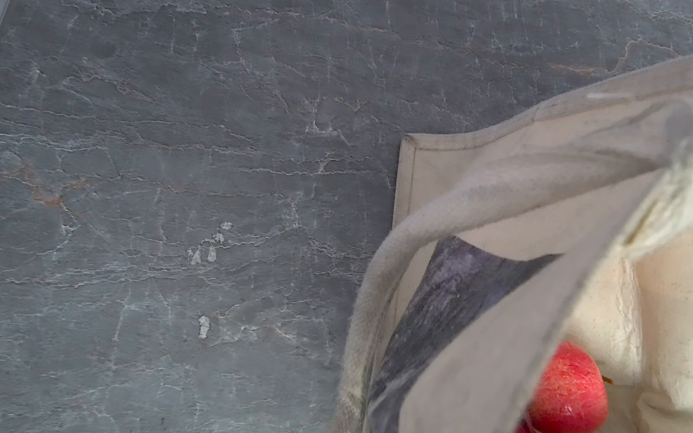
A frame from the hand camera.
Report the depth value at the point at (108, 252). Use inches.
It's 12.3 inches away.

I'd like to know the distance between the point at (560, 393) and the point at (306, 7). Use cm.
Around 33.5 centimeters, point to point.

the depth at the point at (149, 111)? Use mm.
The point at (149, 111) sits about 332 millimeters away.

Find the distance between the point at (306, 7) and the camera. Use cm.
The camera is 36.0 centimeters from the point at (306, 7).

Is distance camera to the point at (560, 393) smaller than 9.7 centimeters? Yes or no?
no

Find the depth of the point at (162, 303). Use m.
About 0.310 meters from the camera.

